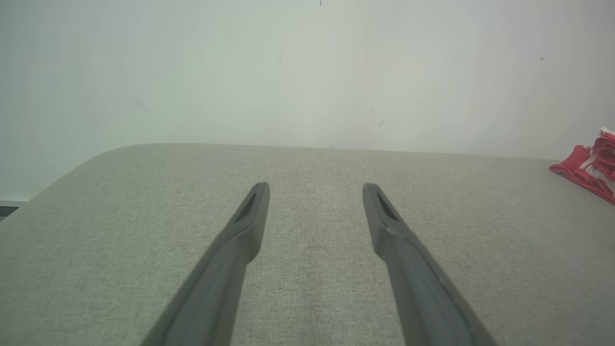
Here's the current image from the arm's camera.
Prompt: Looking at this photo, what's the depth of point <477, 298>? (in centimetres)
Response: 19.4

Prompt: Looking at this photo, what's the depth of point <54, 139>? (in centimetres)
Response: 57.1

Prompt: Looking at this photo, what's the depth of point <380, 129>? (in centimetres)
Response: 62.2

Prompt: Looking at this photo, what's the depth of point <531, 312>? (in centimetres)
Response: 18.7

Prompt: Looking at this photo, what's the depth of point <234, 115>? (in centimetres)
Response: 57.6

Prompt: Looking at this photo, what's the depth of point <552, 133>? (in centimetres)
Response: 66.4

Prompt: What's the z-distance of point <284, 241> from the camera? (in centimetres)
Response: 22.9

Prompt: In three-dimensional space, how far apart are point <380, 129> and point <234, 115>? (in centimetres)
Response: 38.0

